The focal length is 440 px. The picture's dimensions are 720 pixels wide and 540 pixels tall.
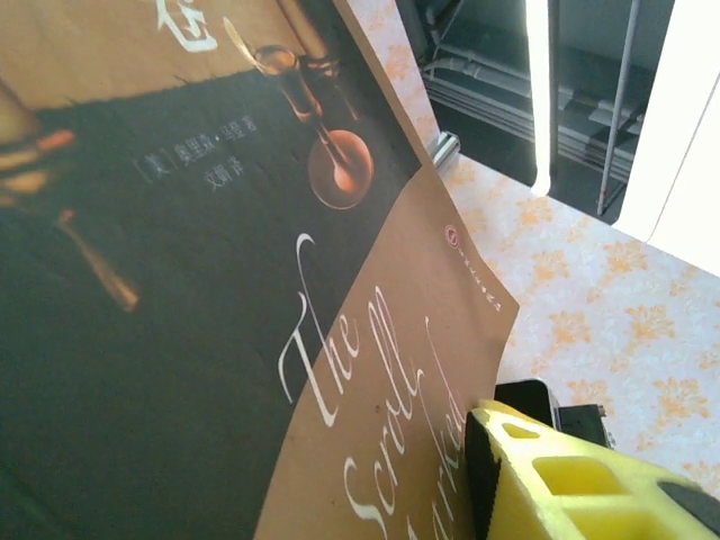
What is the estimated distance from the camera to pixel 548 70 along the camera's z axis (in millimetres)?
1981

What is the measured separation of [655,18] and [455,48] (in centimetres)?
124.9

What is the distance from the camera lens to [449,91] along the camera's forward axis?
128.10 inches

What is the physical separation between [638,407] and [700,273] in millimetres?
189

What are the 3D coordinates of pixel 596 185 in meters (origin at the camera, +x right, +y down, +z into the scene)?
(1.588, -0.564, 2.881)

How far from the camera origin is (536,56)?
77.13 inches

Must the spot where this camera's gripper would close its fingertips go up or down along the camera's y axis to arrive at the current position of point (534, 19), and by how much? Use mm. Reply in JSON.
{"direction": "up", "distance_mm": 1068}

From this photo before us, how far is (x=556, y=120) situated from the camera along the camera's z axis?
234.4 cm

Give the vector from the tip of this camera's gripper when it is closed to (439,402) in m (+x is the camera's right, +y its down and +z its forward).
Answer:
(0.018, -0.006, 0.004)

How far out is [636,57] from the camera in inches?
83.76

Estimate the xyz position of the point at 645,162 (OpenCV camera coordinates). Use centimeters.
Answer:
(138.7, -51.8, 209.3)

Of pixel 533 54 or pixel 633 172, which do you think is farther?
pixel 633 172

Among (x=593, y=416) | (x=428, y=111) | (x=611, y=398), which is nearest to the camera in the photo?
(x=593, y=416)

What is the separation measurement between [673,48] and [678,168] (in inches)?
24.92

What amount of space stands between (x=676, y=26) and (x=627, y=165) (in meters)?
1.131

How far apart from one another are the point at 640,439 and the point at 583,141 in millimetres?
2544

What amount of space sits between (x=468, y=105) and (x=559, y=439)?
346.6cm

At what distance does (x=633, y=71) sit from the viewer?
2181mm

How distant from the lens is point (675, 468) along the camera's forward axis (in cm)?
50.0

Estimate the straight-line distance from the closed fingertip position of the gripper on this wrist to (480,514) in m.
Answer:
0.028

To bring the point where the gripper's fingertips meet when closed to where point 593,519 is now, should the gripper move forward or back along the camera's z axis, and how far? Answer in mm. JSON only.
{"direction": "back", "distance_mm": 36}

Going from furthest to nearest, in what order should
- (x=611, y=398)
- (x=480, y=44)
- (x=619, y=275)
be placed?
1. (x=480, y=44)
2. (x=619, y=275)
3. (x=611, y=398)

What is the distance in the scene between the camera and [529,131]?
2.987m

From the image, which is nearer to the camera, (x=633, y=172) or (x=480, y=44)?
(x=633, y=172)

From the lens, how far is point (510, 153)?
316.4 centimetres

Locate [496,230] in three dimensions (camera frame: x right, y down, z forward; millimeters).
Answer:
(222, -64, 690)

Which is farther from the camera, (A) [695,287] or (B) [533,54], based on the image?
(B) [533,54]
